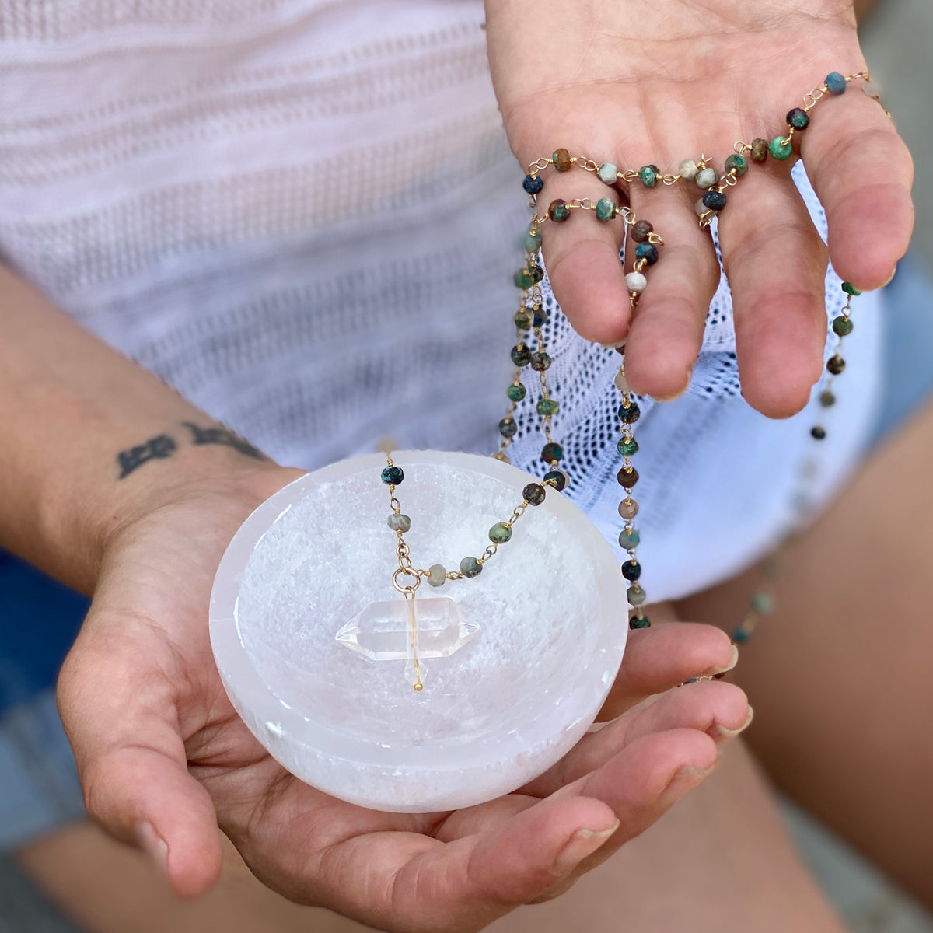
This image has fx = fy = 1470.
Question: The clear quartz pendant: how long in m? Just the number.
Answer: 0.032

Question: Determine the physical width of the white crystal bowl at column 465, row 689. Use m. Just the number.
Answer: 0.090

